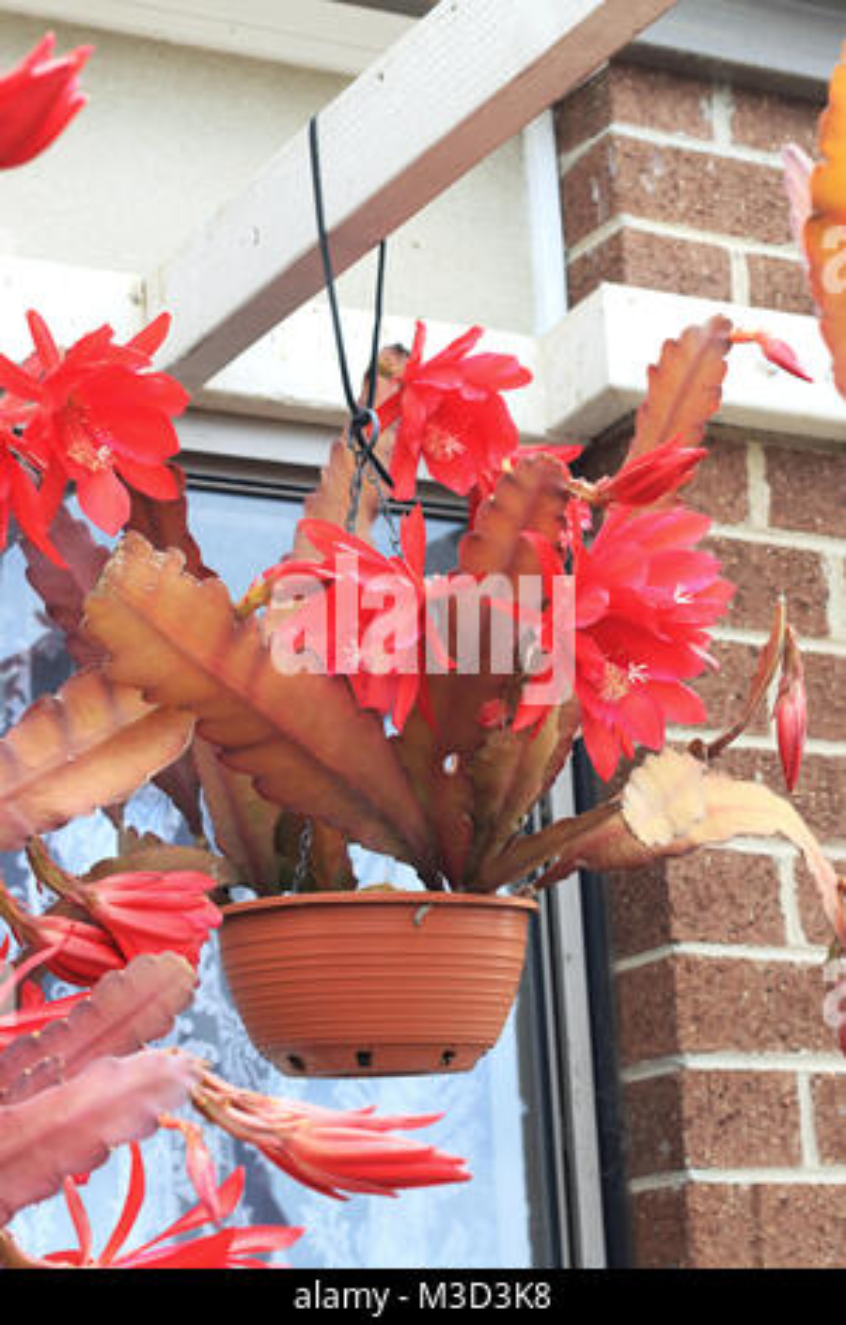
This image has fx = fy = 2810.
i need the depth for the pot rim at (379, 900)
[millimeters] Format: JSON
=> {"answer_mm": 2236}
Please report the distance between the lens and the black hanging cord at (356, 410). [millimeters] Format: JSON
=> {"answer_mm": 2427}
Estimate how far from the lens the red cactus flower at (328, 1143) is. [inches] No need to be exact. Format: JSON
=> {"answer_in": 67}
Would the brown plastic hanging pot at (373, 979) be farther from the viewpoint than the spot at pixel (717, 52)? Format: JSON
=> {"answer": false}
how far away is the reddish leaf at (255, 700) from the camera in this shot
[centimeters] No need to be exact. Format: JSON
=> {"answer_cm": 212}
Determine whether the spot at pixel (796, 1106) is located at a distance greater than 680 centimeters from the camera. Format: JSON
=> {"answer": false}
